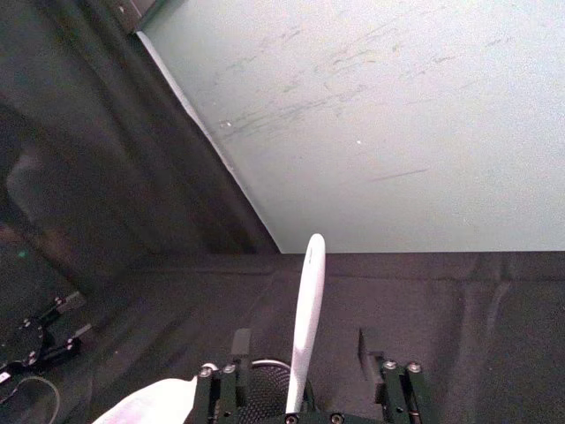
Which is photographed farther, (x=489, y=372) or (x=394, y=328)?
(x=394, y=328)

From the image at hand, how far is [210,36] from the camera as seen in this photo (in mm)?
748

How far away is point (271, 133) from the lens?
0.824 meters

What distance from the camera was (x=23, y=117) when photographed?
2.522 ft

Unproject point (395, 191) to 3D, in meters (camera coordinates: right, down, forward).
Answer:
(0.239, -0.045, 0.727)

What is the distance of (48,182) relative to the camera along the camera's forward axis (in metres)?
0.812

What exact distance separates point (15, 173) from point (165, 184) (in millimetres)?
329

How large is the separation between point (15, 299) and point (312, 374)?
0.785m

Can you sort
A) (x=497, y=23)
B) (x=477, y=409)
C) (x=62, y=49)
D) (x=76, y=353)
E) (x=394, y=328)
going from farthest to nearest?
(x=62, y=49) → (x=497, y=23) → (x=76, y=353) → (x=394, y=328) → (x=477, y=409)

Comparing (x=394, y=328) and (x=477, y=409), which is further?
(x=394, y=328)

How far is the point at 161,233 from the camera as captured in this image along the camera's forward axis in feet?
3.170

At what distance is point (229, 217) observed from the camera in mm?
998

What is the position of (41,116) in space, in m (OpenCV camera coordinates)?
(-0.549, -0.221, 0.788)

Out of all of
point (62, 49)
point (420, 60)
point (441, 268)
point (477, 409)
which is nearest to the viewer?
point (477, 409)

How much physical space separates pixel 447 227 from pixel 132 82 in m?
0.804

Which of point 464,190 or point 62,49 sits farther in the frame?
point 62,49

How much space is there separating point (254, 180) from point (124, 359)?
0.566 metres

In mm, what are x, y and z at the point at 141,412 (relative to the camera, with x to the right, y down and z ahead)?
(-129, 183, 316)

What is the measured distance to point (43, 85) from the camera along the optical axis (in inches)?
30.78

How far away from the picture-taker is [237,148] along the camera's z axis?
92.5cm

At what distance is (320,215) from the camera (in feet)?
2.953

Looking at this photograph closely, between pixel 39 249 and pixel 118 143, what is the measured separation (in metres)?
0.313

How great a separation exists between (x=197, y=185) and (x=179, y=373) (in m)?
0.607
